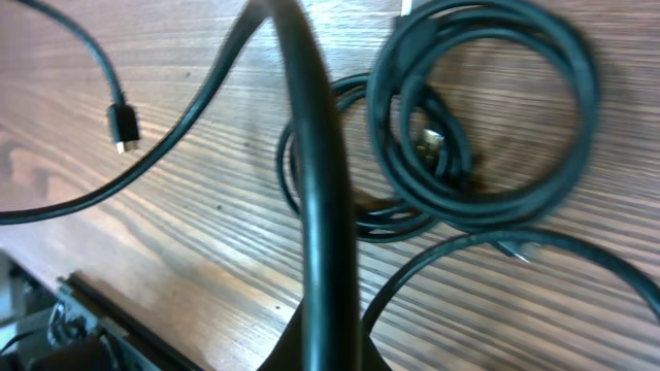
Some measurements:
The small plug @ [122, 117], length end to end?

approximately 1.0 inches

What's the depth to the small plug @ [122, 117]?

approximately 7.4 inches

